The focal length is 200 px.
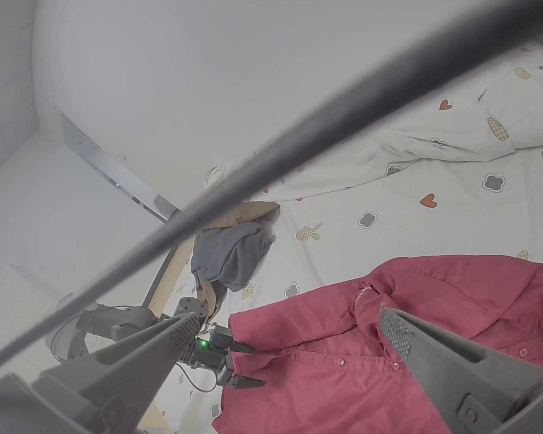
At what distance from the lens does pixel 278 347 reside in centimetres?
40.0

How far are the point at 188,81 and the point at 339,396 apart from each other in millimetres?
1477

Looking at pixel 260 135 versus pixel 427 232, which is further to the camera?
pixel 260 135

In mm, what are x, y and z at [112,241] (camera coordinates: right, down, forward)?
(-2642, 398, 2926)

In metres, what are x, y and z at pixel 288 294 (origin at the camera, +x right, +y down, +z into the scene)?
(0.040, 0.192, 0.487)

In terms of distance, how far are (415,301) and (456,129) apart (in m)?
0.37

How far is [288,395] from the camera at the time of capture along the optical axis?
0.31 metres

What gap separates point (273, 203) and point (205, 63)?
88.0 centimetres

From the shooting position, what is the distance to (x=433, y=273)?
26.3 centimetres

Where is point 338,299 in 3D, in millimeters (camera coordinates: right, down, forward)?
(130, 163, 371)

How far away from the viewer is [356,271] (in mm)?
391

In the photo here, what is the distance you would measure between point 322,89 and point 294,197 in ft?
1.84

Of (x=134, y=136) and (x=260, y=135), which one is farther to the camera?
(x=134, y=136)

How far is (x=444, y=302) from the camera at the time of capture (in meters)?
0.23

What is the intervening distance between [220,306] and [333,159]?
1.975ft

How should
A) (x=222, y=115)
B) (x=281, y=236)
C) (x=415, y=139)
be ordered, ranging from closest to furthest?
(x=415, y=139) < (x=281, y=236) < (x=222, y=115)

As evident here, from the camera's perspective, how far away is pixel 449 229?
0.941ft

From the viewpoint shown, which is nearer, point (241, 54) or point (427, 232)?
point (427, 232)

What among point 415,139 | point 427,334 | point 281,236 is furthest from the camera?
point 281,236

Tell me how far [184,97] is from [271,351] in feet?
4.58

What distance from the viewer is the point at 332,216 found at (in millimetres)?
544

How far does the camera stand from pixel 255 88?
0.97 metres

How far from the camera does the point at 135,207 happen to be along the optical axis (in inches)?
129.01
